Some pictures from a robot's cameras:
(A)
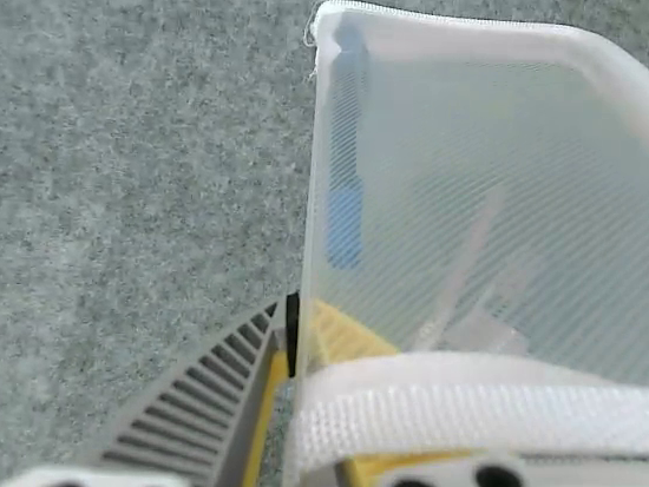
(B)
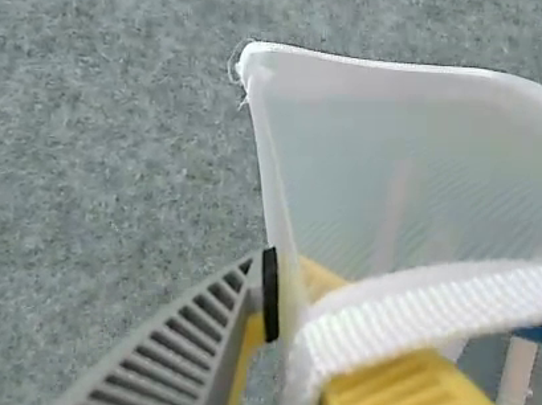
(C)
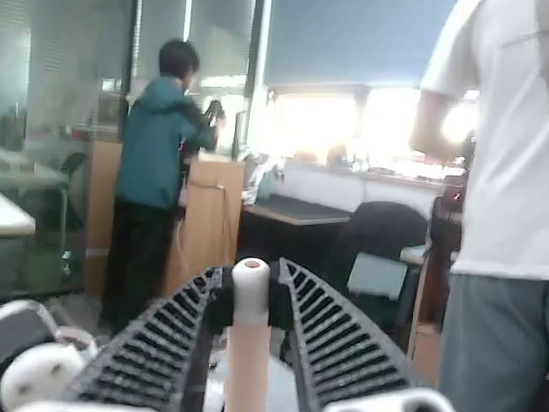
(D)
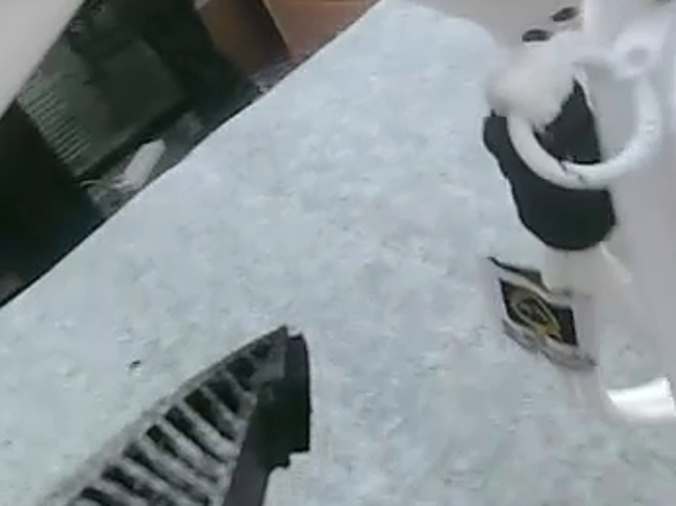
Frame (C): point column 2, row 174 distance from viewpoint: 201.2 centimetres.
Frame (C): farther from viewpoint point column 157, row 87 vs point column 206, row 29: Point column 206, row 29.
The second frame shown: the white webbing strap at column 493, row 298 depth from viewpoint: 10.2 centimetres.
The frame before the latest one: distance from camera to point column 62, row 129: 215.8 centimetres.
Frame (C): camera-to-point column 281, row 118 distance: 249.9 centimetres.
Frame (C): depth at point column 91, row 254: 220.4 centimetres.
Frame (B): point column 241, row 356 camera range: 11.0 centimetres.
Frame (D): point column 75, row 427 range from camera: 51.1 centimetres.
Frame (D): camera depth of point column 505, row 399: 37.7 centimetres.
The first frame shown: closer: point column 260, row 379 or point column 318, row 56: Point column 260, row 379.
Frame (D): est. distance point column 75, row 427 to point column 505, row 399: 26.0 centimetres.
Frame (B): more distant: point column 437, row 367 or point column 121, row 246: Point column 121, row 246.
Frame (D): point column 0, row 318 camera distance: 66.4 centimetres.
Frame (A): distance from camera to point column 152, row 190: 23.3 centimetres.
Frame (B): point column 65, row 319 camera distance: 24.0 centimetres.
